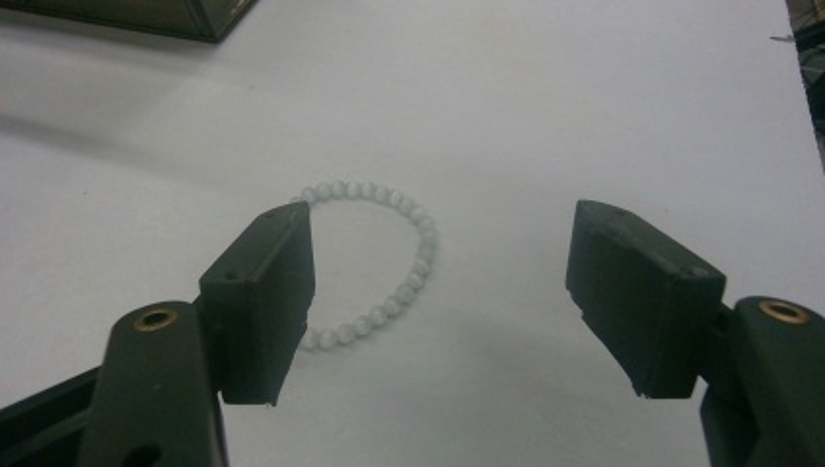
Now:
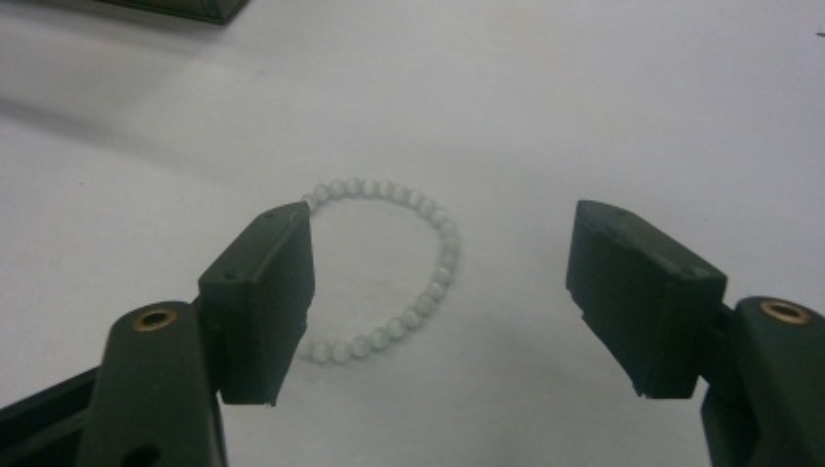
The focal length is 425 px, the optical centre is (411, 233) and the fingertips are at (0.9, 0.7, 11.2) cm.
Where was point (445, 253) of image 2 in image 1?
[423, 247]
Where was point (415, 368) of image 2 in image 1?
[396, 352]
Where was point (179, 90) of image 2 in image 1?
[176, 105]
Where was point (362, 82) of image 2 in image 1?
[348, 93]
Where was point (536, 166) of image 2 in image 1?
[511, 167]
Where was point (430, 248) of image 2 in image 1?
[410, 243]
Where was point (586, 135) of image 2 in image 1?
[560, 138]
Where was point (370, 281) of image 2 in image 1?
[354, 274]
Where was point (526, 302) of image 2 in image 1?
[500, 291]
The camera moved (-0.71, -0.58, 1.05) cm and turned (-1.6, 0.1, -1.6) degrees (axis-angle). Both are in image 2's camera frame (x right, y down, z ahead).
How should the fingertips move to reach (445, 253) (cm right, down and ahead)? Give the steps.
In image 1: (423, 247)
Lens distortion: small
With the camera's turn undone = (423, 247) rotated by (1.6, -0.1, 1.6) degrees = (422, 235)
Disparity in x = 422 - 445 = -23 px
Pixels from centre = 422 - 411 = 11 px
Depth = (focal length × move right - pixels from centre × move ahead) / disparity = (425 × (-0.71) - 11 × 1.05) / (-23) = (-301.75 - 11.55) / (-23) = -313.3 / (-23) = 13.6 cm
Right of the camera = (x - centre x) × depth / focal length = (445 - 411) × 13.6 / 425 = 1.1 cm
Down from the camera = (y - centre y) × depth / focal length = (253 - 233) × 13.6 / 425 = 0.6 cm
From the fingertips = (right, down, depth) - fingertips = (1.1, 0.6, 13.6) - (0.9, 0.7, 11.2) = (0.2, -0.1, 2.4) cm
Is that point where the fingertips would close? no
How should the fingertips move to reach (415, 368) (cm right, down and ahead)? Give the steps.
In image 1: (396, 352)
Lens distortion: small
With the camera's turn undone = (396, 352) rotated by (1.6, -0.1, 1.6) degrees = (392, 339)
Disparity in y = 339 - 368 = -29 px
Pixels from centre = 339 - 233 = 106 px
Depth = (focal length × move down - pixels from centre × move ahead) / disparity = (425 × (-0.58) - 106 × 1.05) / (-29) = (-246.5 - 111.3) / (-29) = -357.8 / (-29) = 12.3 cm
Right of the camera = (x - centre x) × depth / focal length = (415 - 411) × 12.3 / 425 = 0.1 cm
Down from the camera = (y - centre y) × depth / focal length = (368 - 233) × 12.3 / 425 = 3.9 cm
From the fingertips = (right, down, depth) - fingertips = (0.1, 3.9, 12.3) - (0.9, 0.7, 11.2) = (-0.8, 3.2, 1.1) cm
Is that point where the fingertips would close? no
